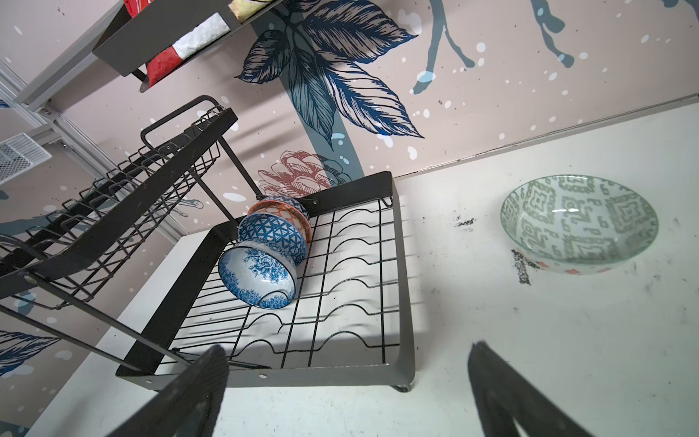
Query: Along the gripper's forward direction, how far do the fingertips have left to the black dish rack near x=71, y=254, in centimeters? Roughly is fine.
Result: Around 8 cm
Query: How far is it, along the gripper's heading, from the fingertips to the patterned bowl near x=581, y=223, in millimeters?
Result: Around 182 mm
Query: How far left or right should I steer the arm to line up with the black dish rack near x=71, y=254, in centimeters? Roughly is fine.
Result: Left: 19 cm
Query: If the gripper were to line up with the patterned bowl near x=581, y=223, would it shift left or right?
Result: Right
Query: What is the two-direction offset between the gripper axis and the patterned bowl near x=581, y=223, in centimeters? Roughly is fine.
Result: Right: 27 cm, down: 5 cm
